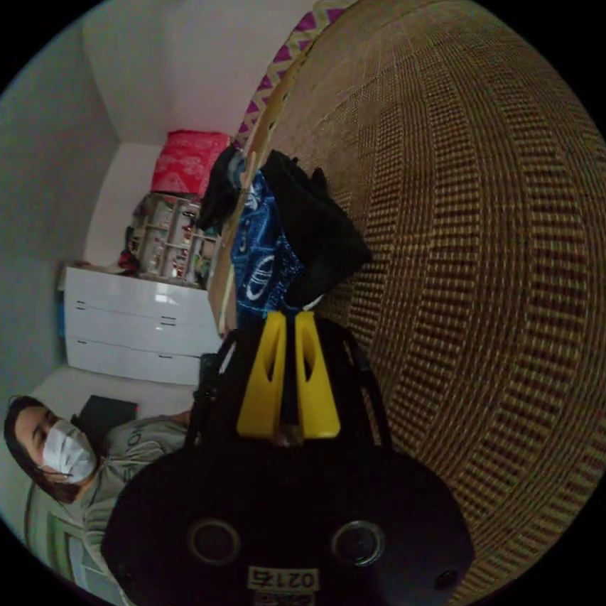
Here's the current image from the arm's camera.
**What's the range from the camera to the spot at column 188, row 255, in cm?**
Approx. 317.3 centimetres

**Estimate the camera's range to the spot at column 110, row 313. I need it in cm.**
Approx. 216.8 centimetres

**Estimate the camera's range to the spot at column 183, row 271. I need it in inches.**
Approx. 125.7 inches

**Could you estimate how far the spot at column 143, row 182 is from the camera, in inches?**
Approx. 98.9 inches

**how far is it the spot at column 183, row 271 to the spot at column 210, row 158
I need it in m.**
Approx. 1.985 metres

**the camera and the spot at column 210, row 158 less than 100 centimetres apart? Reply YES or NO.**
NO

